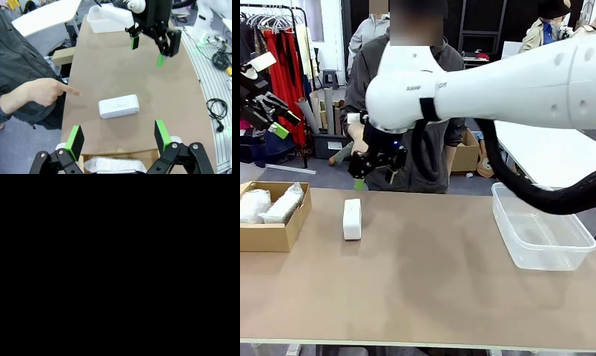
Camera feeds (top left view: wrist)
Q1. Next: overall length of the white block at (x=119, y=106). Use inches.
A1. Approximately 5.2 inches.

